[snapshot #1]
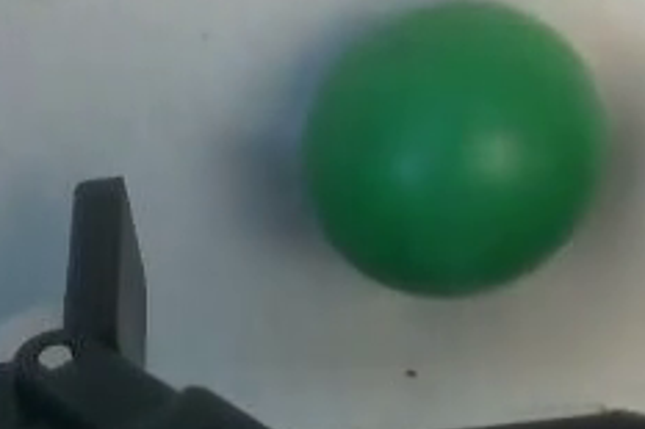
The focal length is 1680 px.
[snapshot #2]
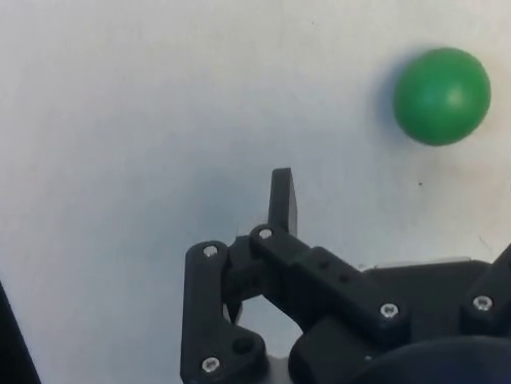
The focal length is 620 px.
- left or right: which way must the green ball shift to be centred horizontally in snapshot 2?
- Left.
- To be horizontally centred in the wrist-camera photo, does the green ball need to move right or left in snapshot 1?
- Left.
